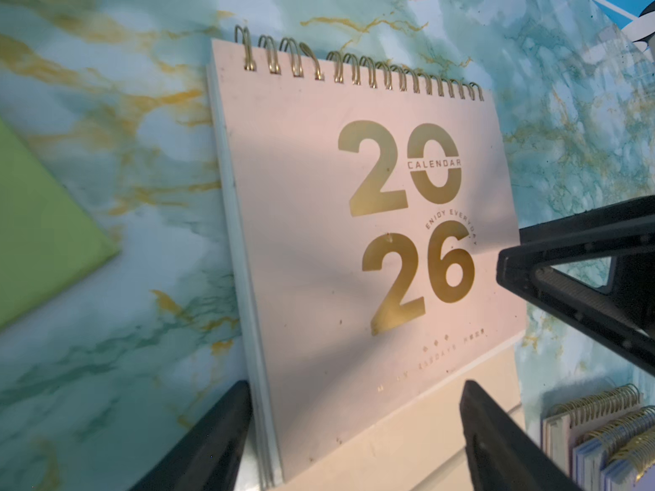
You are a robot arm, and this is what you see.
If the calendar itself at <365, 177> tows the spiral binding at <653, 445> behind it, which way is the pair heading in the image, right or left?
left

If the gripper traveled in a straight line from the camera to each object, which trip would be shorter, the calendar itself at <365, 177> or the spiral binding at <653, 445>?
the calendar itself

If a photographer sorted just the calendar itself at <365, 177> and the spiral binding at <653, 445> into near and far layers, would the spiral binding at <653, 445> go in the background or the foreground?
the background

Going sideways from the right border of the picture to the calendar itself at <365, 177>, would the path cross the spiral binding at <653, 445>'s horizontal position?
yes

